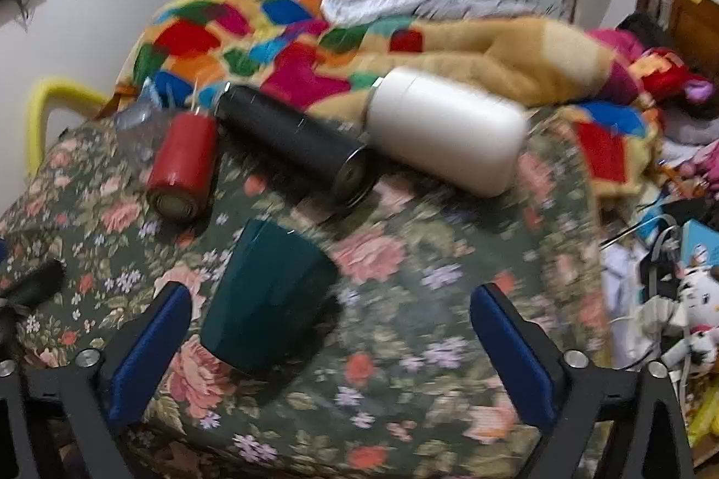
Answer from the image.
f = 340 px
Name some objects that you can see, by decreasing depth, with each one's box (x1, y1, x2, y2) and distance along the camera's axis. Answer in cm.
clear plastic bottle: [114, 85, 173, 183], 31.6 cm
red tumbler: [147, 112, 218, 223], 26.7 cm
white bottle: [363, 67, 528, 197], 23.9 cm
dark green cup: [201, 219, 339, 375], 18.1 cm

